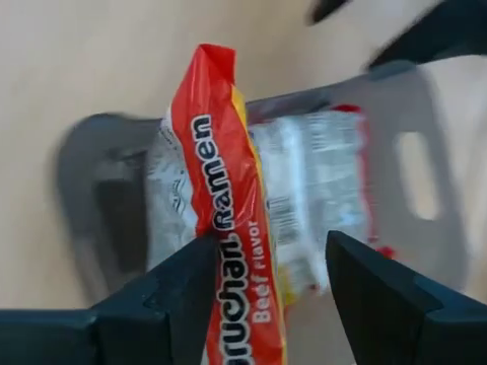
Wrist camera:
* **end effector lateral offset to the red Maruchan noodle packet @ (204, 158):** Left: 0.02 meters
